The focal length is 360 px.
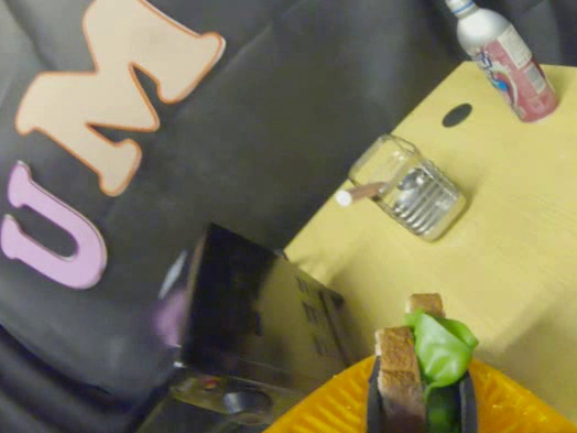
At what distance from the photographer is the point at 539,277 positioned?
0.767 ft

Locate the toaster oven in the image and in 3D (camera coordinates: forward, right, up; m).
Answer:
[254, 324], at (0.272, -0.031, -0.094)

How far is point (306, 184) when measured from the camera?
728mm

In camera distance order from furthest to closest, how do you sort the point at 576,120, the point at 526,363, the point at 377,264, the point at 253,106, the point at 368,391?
the point at 253,106
the point at 377,264
the point at 576,120
the point at 526,363
the point at 368,391

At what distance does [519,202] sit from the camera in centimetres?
29.6

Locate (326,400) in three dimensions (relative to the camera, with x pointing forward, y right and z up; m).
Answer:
(0.105, 0.007, -0.069)

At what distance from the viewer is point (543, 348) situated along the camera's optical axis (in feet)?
0.646

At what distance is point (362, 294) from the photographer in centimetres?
40.9

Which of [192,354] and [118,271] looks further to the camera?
[118,271]

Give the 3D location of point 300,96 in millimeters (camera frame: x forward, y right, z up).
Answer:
(647, 9, 254)

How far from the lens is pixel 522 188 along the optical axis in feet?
0.986

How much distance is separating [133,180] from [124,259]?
20.1 centimetres

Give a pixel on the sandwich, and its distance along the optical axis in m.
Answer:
[414,401], 0.100 m

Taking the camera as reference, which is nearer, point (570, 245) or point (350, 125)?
point (570, 245)

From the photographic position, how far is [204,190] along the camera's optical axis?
0.705m

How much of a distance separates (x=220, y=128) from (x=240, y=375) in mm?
542

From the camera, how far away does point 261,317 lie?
284mm

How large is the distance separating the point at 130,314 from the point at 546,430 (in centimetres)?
89.6

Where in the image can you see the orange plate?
(326, 418)

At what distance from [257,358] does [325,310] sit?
0.511 ft
